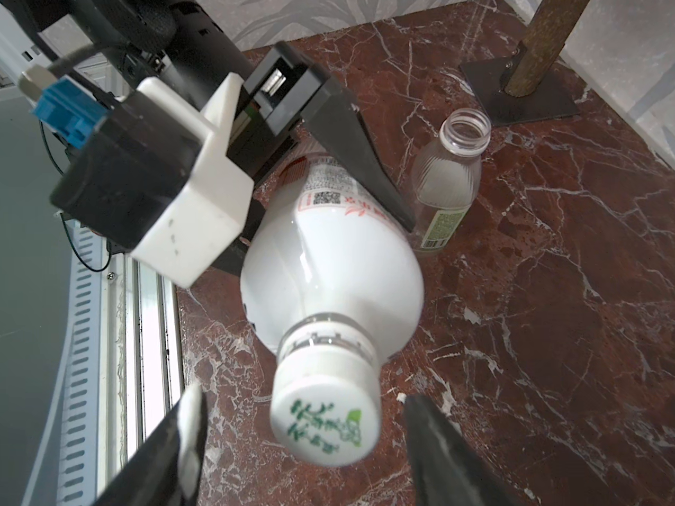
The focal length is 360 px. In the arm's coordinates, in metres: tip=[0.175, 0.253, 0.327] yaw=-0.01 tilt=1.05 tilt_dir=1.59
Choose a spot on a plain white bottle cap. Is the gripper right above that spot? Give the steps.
Plain white bottle cap: at (325, 392)
Where the gripper would land: (304, 408)
Gap right in the picture ≈ 0.006 m
Gap up in the picture ≈ 0.003 m
Picture right, in the arm's axes = (cos(yaw), sin(yaw)) = (cos(-0.01), sin(-0.01)) = (1.000, -0.010)
Picture up, in the arm's axes = (-sin(yaw), cos(yaw)) = (0.010, 1.000)
Move = gap right · picture right + gap up · picture up = 0.006 · (1.000, -0.010) + 0.003 · (0.010, 1.000) = (0.006, 0.003) m
Goal = tip + move = (0.175, 0.253) + (0.006, 0.003) = (0.181, 0.256) m
Distance to move = √(0.006² + 0.003²) = 0.007 m
Lined up (within 0.02 m)? 0.007 < 0.02, so yes
